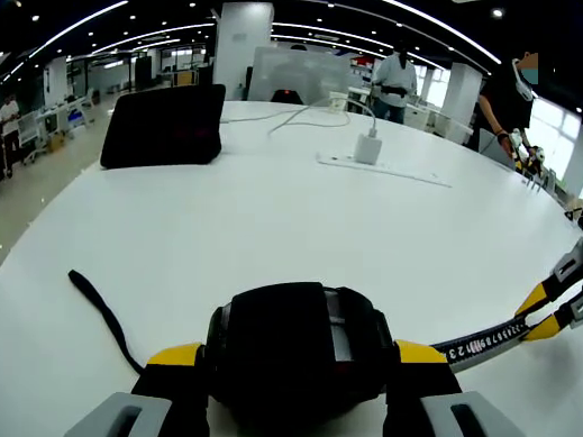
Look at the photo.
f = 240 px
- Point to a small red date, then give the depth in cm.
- This image doesn't seem to have a small red date in it.
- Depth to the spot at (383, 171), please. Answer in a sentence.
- Relative to the camera, the spot at (383, 171) sits at a depth of 42.7 centimeters.
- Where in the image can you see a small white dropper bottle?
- I can't find the small white dropper bottle in this picture.
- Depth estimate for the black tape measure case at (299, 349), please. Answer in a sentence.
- From the viewpoint of this photo, the black tape measure case at (299, 349) is 7.0 centimeters away.
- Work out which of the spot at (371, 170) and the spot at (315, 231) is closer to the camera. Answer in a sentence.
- Of the spot at (371, 170) and the spot at (315, 231), nearest the camera position is the spot at (315, 231).
